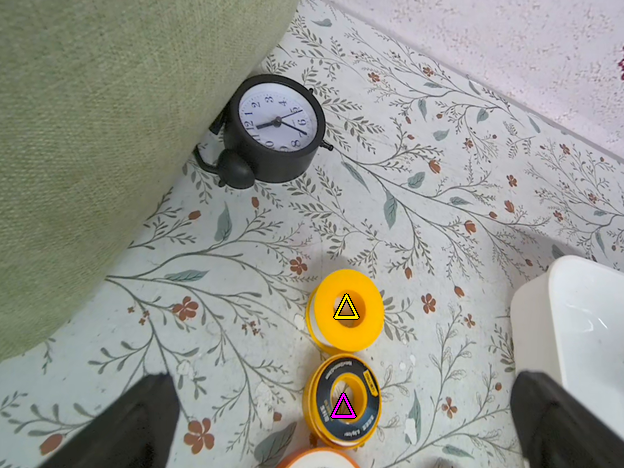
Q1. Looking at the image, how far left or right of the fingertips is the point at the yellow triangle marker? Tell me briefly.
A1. 0.7cm left or so.

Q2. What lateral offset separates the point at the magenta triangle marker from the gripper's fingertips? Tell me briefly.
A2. For the point at the magenta triangle marker: 0.9cm left.

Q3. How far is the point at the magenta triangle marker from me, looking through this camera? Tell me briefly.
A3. About 27.8cm from the camera.

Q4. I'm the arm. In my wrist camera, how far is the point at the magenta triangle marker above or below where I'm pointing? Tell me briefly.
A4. You need 17.6cm down.

